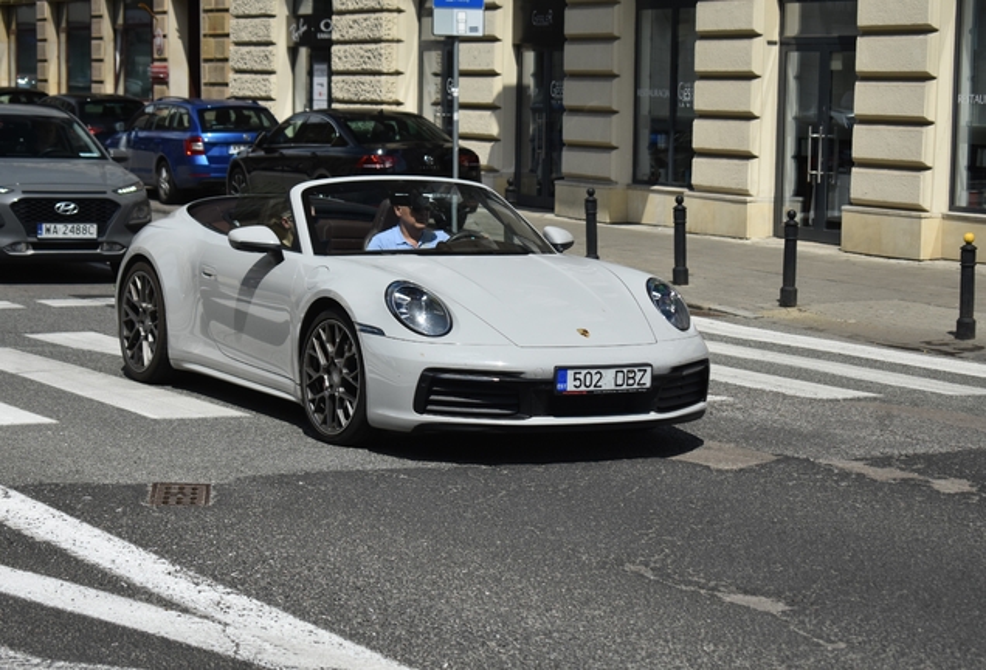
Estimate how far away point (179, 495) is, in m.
6.781
